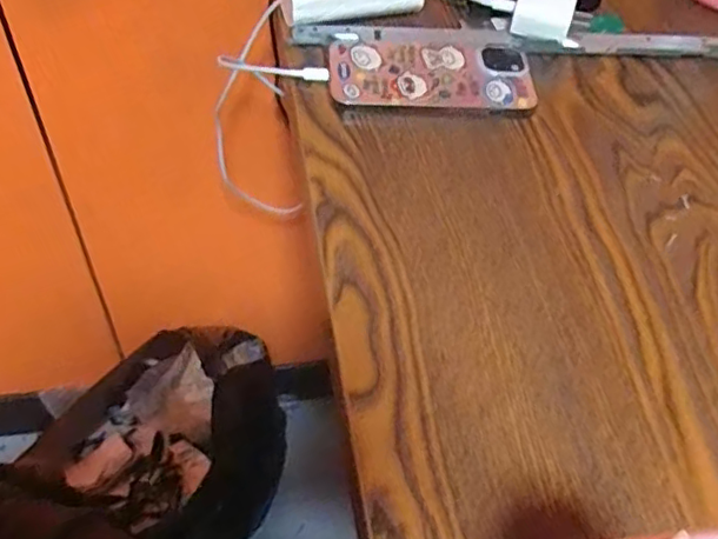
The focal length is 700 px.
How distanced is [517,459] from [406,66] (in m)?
0.277

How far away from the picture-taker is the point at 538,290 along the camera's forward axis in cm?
39.6

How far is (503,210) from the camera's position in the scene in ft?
1.401

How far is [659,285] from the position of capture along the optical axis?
40.4cm

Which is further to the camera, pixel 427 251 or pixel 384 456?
pixel 427 251

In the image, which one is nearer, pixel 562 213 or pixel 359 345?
pixel 359 345

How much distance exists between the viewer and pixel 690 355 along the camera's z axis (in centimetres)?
37.9

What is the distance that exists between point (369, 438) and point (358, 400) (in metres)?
0.020

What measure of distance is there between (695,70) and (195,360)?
1.937 feet

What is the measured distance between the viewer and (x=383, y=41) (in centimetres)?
49.7

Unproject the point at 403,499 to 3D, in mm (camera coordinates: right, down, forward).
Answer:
(20, 105, 320)

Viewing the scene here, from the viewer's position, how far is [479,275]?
0.398 m

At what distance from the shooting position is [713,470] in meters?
0.340

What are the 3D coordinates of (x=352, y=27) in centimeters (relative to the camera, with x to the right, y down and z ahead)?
(-0.5, -17.4, 50.4)

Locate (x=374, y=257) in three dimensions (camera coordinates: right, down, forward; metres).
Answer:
(0.009, -0.007, 0.401)

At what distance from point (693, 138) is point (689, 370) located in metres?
0.185

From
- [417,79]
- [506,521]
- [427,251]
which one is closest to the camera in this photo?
[506,521]

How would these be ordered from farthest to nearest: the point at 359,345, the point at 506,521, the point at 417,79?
1. the point at 417,79
2. the point at 359,345
3. the point at 506,521

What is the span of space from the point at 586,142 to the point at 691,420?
7.82 inches

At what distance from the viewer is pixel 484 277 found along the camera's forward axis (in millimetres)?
397

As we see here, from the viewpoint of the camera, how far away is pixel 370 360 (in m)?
0.360

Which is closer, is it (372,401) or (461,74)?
(372,401)
